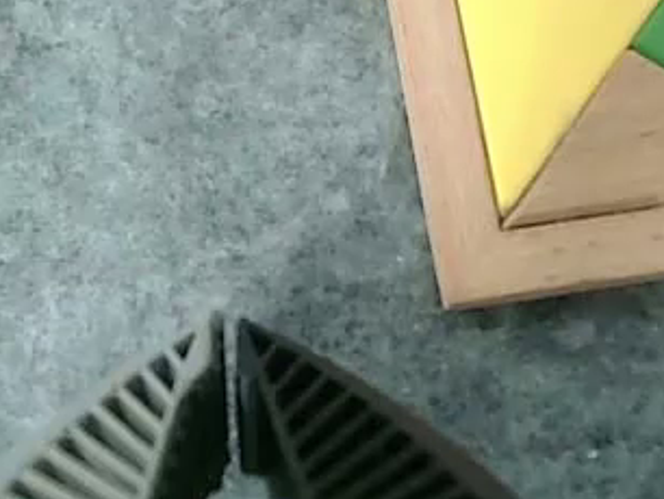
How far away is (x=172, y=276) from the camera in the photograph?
156 mm

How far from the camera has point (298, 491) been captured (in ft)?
0.319

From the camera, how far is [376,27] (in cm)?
16.1

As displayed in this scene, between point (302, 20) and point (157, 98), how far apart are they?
28 mm

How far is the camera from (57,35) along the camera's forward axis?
0.164 m

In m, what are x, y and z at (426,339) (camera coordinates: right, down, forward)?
(0.015, 0.014, 0.151)

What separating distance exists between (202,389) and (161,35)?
0.071 m

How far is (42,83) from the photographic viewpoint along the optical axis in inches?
6.41

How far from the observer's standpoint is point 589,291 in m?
0.151

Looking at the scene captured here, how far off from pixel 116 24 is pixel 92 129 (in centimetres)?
1.9

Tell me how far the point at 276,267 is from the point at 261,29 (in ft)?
0.133

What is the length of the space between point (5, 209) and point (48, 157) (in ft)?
0.036

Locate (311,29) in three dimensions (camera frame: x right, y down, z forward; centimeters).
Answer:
(-0.3, -3.7, 16.2)

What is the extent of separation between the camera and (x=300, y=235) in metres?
0.155

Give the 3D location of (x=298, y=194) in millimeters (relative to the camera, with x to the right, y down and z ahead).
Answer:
(-5, -9, 157)

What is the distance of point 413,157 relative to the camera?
0.156 metres

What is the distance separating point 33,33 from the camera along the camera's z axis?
0.540 ft

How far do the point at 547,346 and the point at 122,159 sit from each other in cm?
7.4
